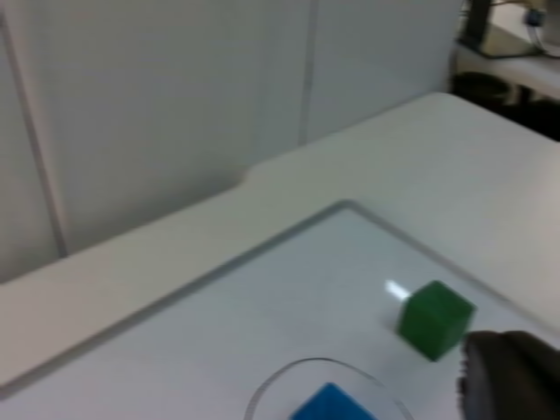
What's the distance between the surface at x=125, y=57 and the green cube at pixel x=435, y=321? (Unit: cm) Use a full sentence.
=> The surface at x=125, y=57 and the green cube at pixel x=435, y=321 are 42cm apart.
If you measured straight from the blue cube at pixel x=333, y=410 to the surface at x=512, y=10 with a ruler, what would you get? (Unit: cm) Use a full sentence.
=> The direct distance between the blue cube at pixel x=333, y=410 and the surface at x=512, y=10 works out to 135cm.
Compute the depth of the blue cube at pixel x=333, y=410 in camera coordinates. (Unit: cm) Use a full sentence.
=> From the viewpoint of this photo, the blue cube at pixel x=333, y=410 is 43cm away.
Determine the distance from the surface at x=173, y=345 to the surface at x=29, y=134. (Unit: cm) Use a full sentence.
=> Between the surface at x=173, y=345 and the surface at x=29, y=134, the distance is 26cm.
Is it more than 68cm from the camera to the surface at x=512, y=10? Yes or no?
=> Yes
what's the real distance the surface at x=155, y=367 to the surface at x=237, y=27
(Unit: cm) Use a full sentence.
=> The surface at x=155, y=367 and the surface at x=237, y=27 sit about 41cm from each other.
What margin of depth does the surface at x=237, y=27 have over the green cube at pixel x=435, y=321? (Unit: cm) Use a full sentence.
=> Compared with the green cube at pixel x=435, y=321, the surface at x=237, y=27 is farther from the lens by 15cm.
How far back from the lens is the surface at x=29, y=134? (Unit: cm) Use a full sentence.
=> In camera coordinates, the surface at x=29, y=134 has a depth of 57cm.
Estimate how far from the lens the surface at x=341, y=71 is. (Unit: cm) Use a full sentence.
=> From the lens, the surface at x=341, y=71 is about 87cm away.
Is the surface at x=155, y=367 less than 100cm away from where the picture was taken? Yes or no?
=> Yes
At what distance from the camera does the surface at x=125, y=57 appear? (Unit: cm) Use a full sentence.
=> The picture puts the surface at x=125, y=57 at a depth of 59cm.
